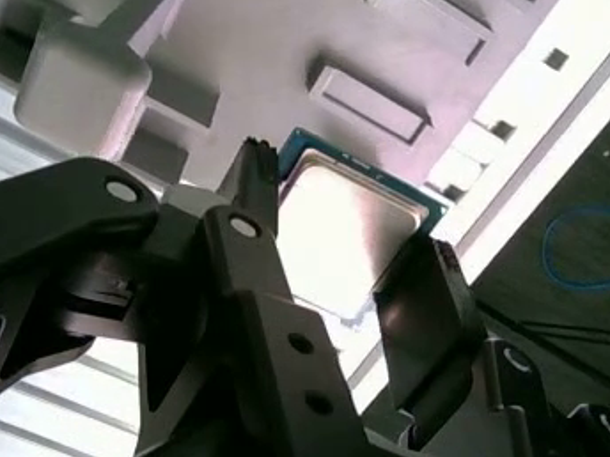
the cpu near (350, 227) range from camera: 0.15 meters
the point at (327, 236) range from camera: 0.15 meters
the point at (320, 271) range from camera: 0.15 meters
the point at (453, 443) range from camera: 0.11 meters
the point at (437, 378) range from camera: 0.13 meters
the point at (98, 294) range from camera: 0.10 meters
